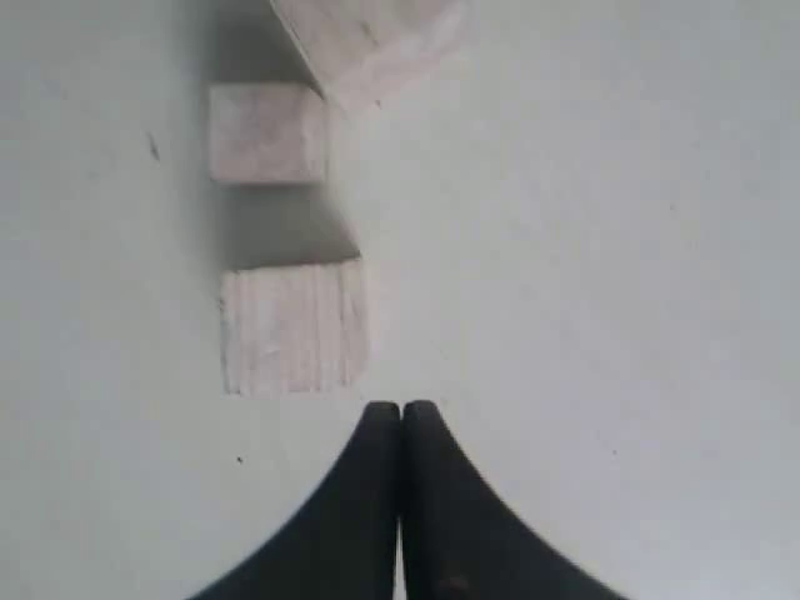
Question: Homework: in the wrist camera image, how far above or below the gripper axis is the smallest cube, in centimetres?
Answer: 4.0 centimeters up

Question: How much approach distance remains between the fingertips and the smallest cube, in centimetres?
Answer: 14.4 centimeters

Question: Looking at the gripper, is the smallest cube off to its left or its right?
Answer: Left

